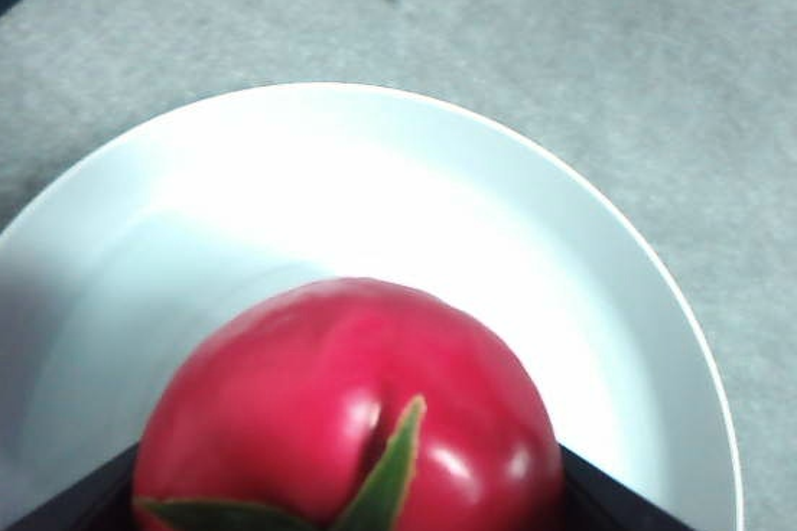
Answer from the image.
Operator: Which direction, left or right, aligns the end effector with the grey plate at (240, 196)?
Robot: Left, as far as I can tell.
Operator: Is the tomato at (279, 420) located at the right of the gripper, in this picture?
Robot: No.
Operator: How far in front of the tool tip does the grey plate at (240, 196) sit along the gripper's axis, ignoring sideways offset?
Robot: Still 68 mm.
Operator: Vertical offset of the grey plate at (240, 196) w.r.t. gripper axis, end-effector frame.
Robot: Offset is 35 mm up.
